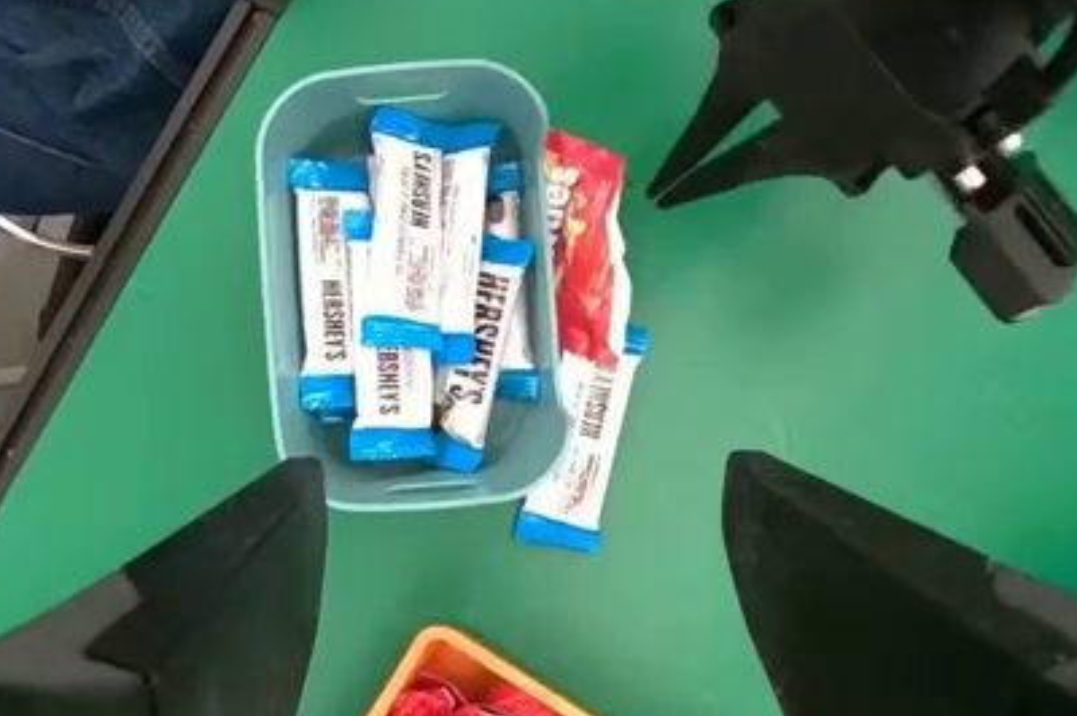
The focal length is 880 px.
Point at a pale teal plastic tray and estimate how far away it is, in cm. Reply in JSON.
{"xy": [448, 90], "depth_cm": 31.6}
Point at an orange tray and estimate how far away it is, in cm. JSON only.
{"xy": [434, 650], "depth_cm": 33.7}
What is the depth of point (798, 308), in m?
0.360
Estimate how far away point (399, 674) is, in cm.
30.7
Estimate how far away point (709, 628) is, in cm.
35.9
